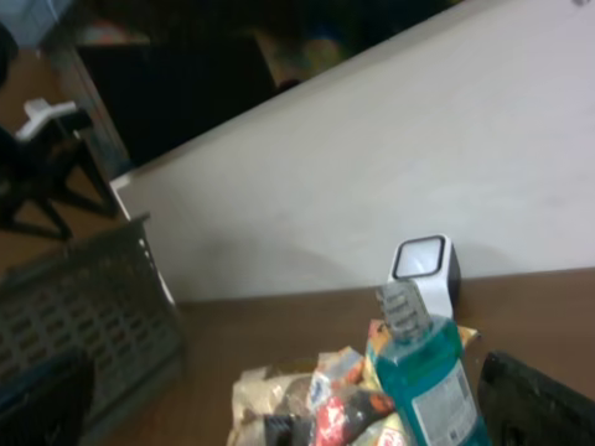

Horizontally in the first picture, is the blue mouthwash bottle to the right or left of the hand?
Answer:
right
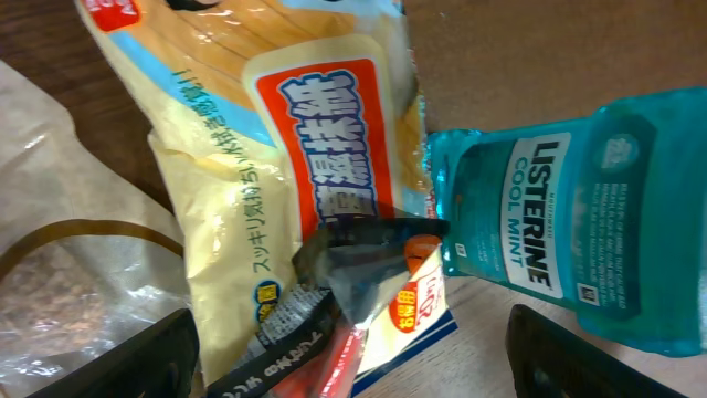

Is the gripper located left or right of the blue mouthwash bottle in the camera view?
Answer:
left
